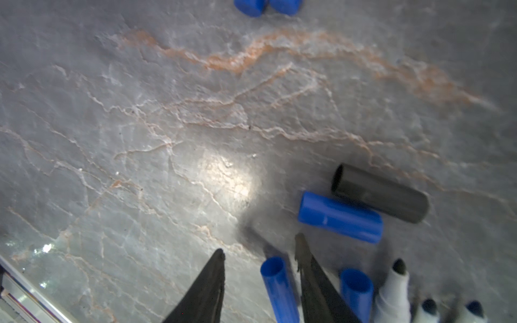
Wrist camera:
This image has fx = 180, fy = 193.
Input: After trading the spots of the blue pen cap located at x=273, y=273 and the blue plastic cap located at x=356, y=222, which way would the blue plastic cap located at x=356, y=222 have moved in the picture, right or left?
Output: Left
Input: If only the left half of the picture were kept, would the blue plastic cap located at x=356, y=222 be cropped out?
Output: Yes
